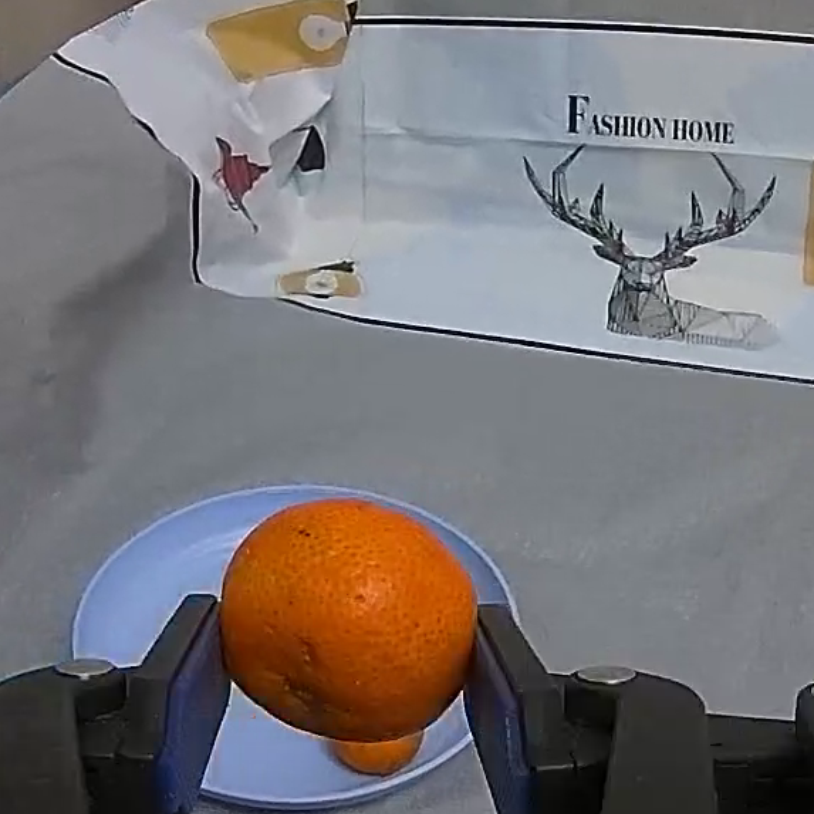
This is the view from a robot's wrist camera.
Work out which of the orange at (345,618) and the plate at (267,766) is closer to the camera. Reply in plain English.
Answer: The orange, it seems.
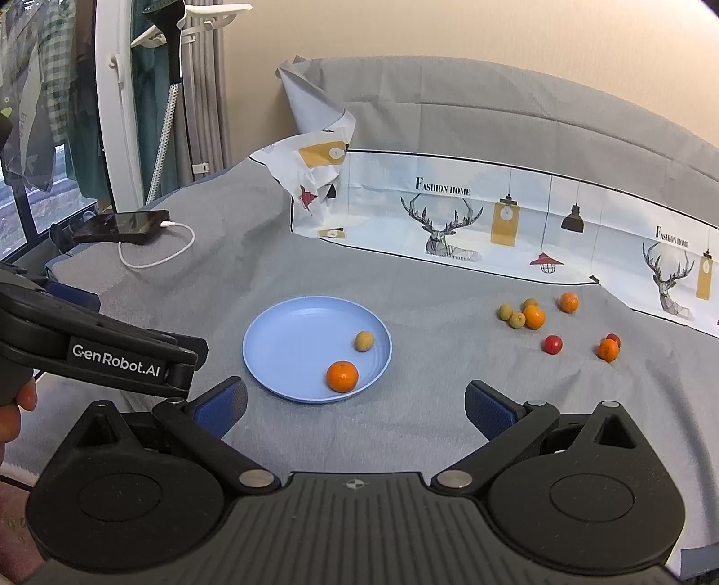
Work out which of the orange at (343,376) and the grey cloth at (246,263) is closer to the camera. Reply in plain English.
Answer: The orange, it seems.
